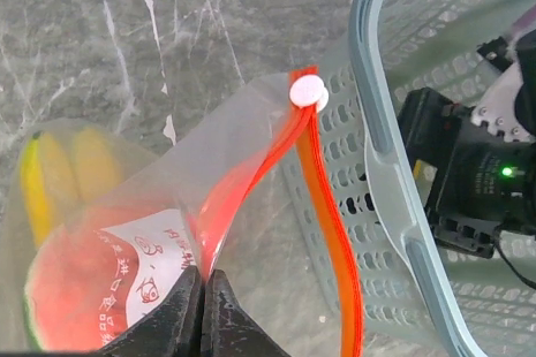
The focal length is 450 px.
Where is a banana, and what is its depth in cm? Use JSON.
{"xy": [48, 187], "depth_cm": 32.9}
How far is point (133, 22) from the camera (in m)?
0.396
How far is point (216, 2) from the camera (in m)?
0.430
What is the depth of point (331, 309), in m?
0.438
